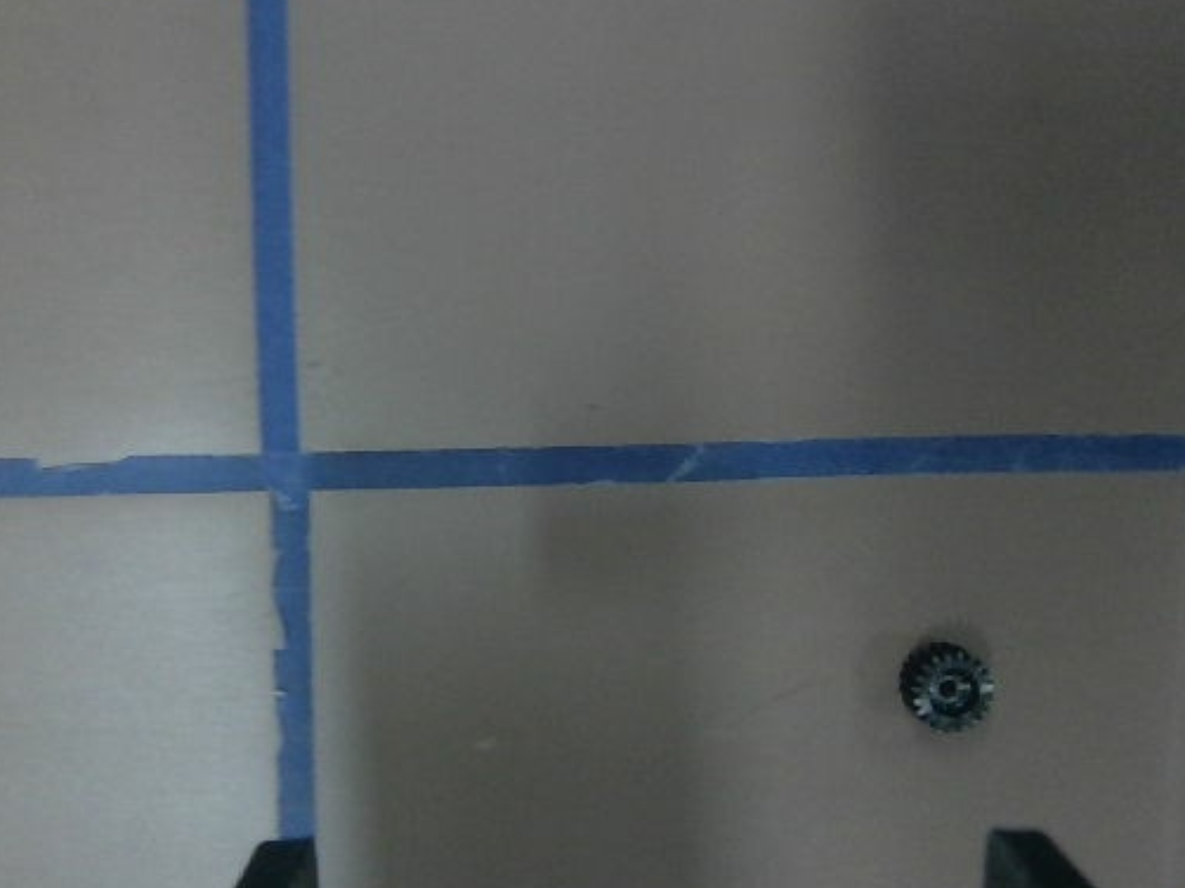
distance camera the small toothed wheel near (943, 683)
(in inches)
11.4 inches.
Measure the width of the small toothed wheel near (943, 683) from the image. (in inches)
0.9 inches.
